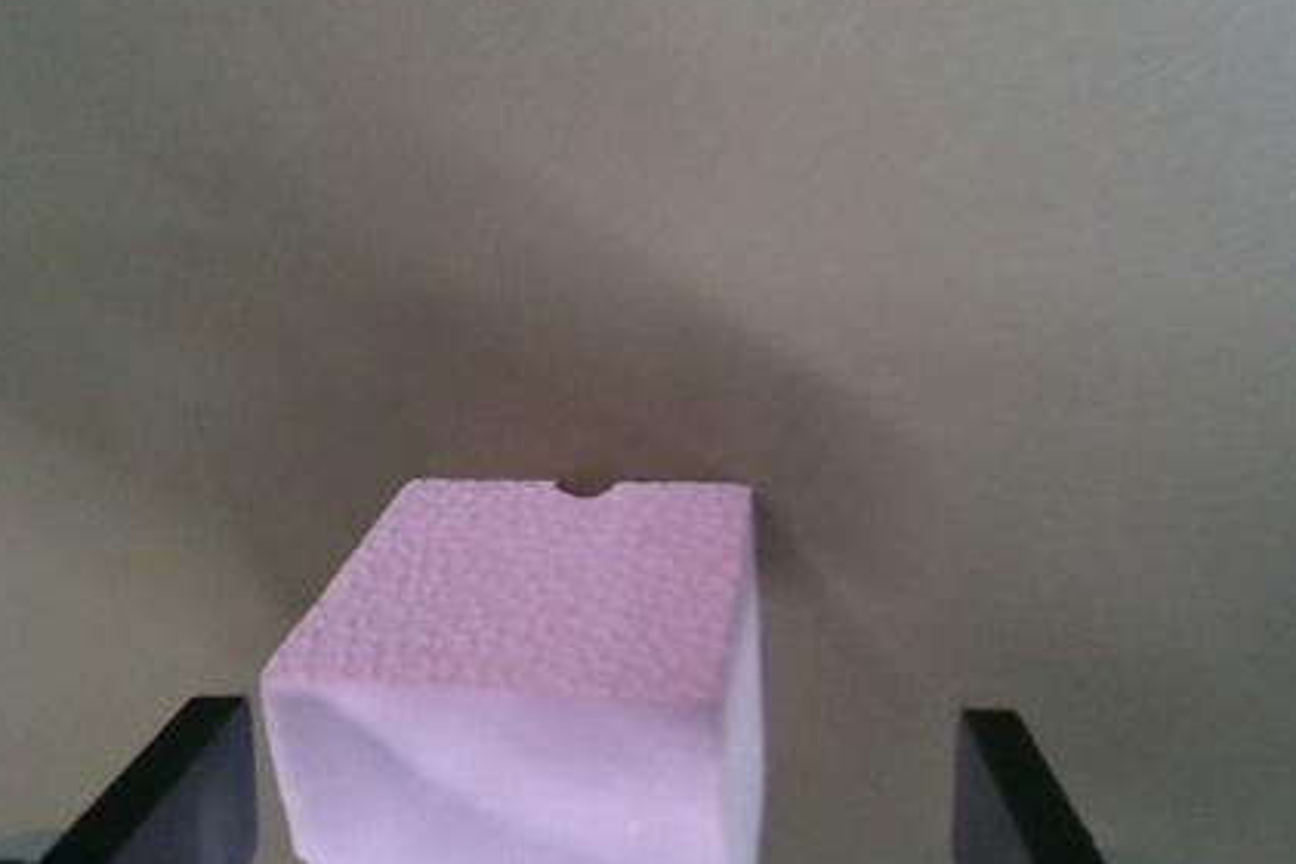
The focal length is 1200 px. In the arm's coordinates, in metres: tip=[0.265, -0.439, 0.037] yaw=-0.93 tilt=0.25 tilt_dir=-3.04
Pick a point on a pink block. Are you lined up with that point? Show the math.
Pink block: at (510, 711)
Going straight down, the gripper lands at: (607, 767)
Gap right in the image ≈ -0.007 m
Gap up in the image ≈ 0.020 m
Image right, in the arm's axes = (cos(yaw), sin(yaw)) = (cos(-0.93), sin(-0.93)) = (0.598, -0.802)
Image up, in the arm's axes = (-sin(yaw), cos(yaw)) = (0.802, 0.598)
Move = gap right × image right + gap up × image up = -0.007 × (0.598, -0.802) + 0.020 × (0.802, 0.598) = (0.012, 0.018) m
New position = tip + move = (0.265, -0.439) + (0.012, 0.018) = (0.277, -0.421) m
Length of the move = √(0.012² + 0.018²) = 0.022 m
Lined up (within 0.02 m)? 0.022 ≥ 0.02, so no
